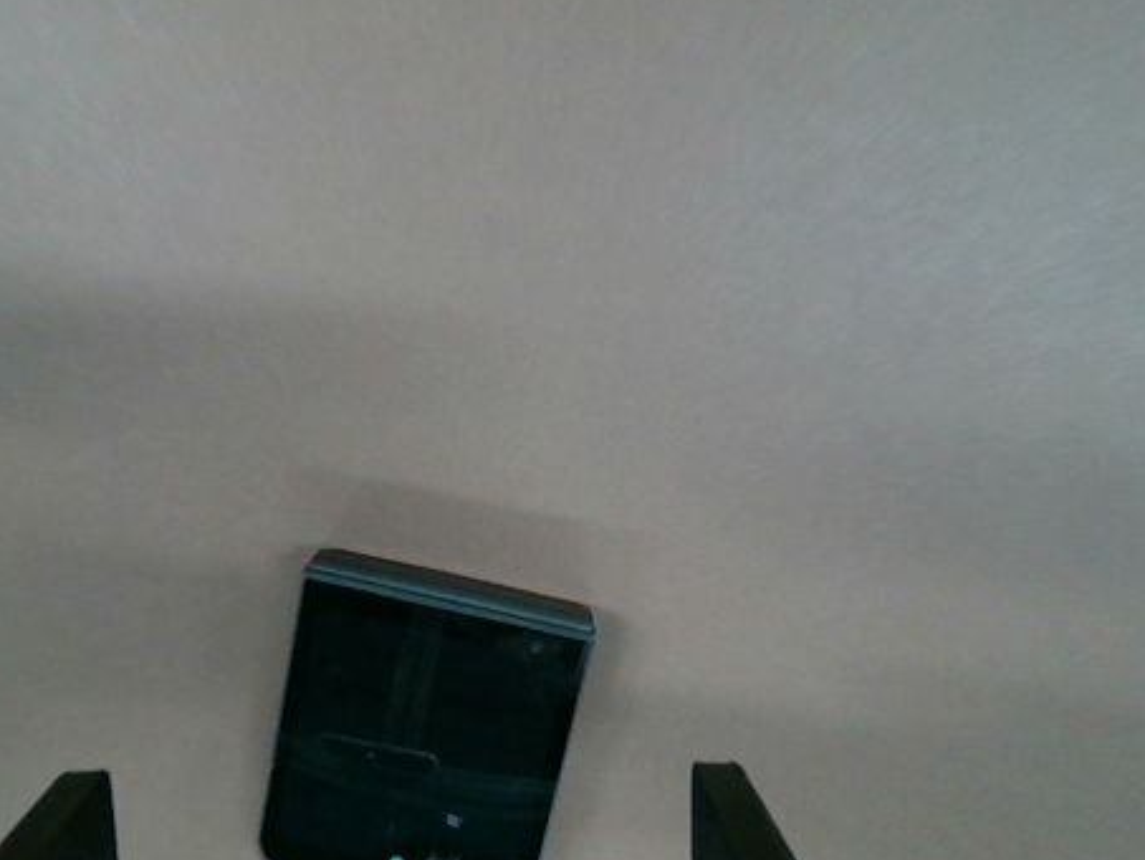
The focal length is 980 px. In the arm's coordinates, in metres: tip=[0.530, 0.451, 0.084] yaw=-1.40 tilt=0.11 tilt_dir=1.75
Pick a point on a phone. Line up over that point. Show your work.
Phone: at (428, 732)
Spot straight below the gripper: (453, 645)
Error right in the image ~ -0.007 m
Error up in the image ~ -0.023 m
Image right, in the arm's axes = (cos(yaw), sin(yaw)) = (cos(-1.40), sin(-1.40)) = (0.170, -0.985)
Image up, in the arm's axes = (-sin(yaw), cos(yaw)) = (0.985, 0.170)
Move = error right * image right + error up * image up = -0.007 * (0.170, -0.985) + (-0.023) * (0.985, 0.170) = (-0.024, 0.003) m
New position = tip + move = (0.530, 0.451) + (-0.024, 0.003) = (0.506, 0.454) m
Length of the move = sqrt((-0.024)**2 + 0.003**2) = 0.024 m
Lined up before moving (within 0.02 m)? 0.024 >= 0.02, so no
